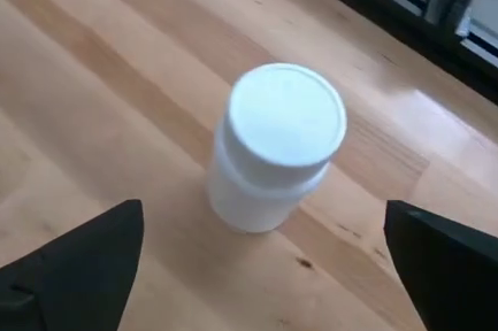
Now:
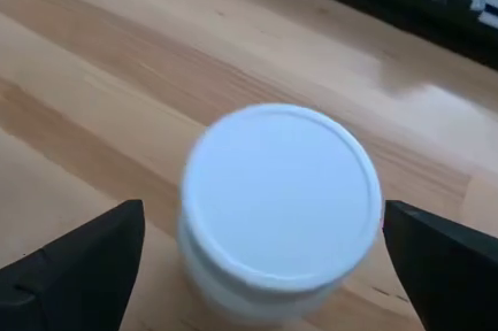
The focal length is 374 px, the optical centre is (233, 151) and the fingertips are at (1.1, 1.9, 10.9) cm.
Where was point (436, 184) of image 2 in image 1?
[402, 162]
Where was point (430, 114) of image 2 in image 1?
[411, 111]
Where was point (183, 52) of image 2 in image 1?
[225, 28]
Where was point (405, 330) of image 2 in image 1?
[353, 256]
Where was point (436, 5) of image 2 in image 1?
[430, 26]
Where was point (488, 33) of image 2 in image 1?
[468, 57]
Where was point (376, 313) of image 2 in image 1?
[334, 240]
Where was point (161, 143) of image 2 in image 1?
[199, 95]
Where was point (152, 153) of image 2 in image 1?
[192, 101]
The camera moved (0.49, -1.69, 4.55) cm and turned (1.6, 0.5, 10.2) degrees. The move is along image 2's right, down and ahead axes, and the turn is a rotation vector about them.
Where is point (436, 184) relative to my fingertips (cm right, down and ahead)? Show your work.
Match in image 1: (402, 162)
Lens distortion: small
With the camera's turn undone = (402, 162) rotated by (-1.6, -0.5, -10.2) degrees = (398, 143)
Shift in y = 143 - 184 = -41 px
Pixels from centre = 143 - 151 = -8 px
Depth = (focal length × move down - pixels from centre × move ahead) / shift = (374 × (-1.69) - (-8) × 4.55) / (-41) = (-632.06 - (-36.4)) / (-41) = -595.66 / (-41) = 14.5 cm
Right of the camera = (x - centre x) × depth / focal length = (436 - 233) × 14.5 / 374 = 7.9 cm
Down from the camera = (y - centre y) × depth / focal length = (184 - 151) × 14.5 / 374 = 1.3 cm
From the fingertips = (right, down, depth) - fingertips = (7.9, 1.3, 14.5) - (1.1, 1.9, 10.9) = (6.8, -0.6, 3.6) cm
Is that point where the fingertips would close? no
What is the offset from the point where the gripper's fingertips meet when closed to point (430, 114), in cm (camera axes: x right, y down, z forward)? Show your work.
Match in image 1: (411, 111)
Lens distortion: small
With the camera's turn undone = (411, 111) rotated by (-1.6, -0.5, -10.2) degrees = (397, 91)
Shift in x = 397 - 430 = -33 px
Pixels from centre = 397 - 233 = 164 px
Depth = (focal length × move right - pixels from centre × move ahead) / shift = (374 × 0.49 - 164 × 4.55) / (-33) = (183.26 - 746.2) / (-33) = -562.94 / (-33) = 17.1 cm
Right of the camera = (x - centre x) × depth / focal length = (430 - 233) × 17.1 / 374 = 9.0 cm
Down from the camera = (y - centre y) × depth / focal length = (114 - 151) × 17.1 / 374 = -1.7 cm
From the fingertips = (right, down, depth) - fingertips = (9.0, -1.7, 17.1) - (1.1, 1.9, 10.9) = (7.9, -3.6, 6.2) cm
Is that point where the fingertips would close? no
